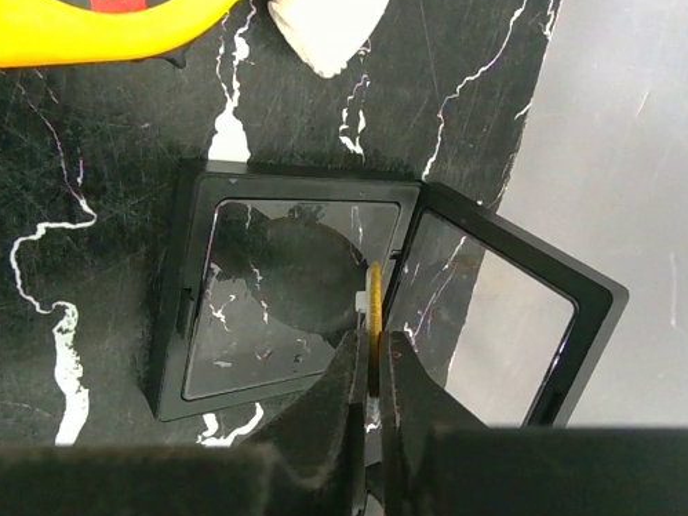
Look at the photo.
- The surface at (226, 399): less than 10 centimeters from camera? Write 1 for yes and 0 for no.
- 0
- The surface at (370, 61): less than 20 centimeters from camera? Write 1 for yes and 0 for no.
- 1
- The surface at (37, 432): less than 10 centimeters from camera? Write 1 for yes and 0 for no.
- 0
- The surface at (2, 273): less than 5 centimeters from camera? Write 1 for yes and 0 for no.
- 0
- The surface at (24, 258): less than 22 centimeters from camera? Write 1 for yes and 0 for no.
- 1
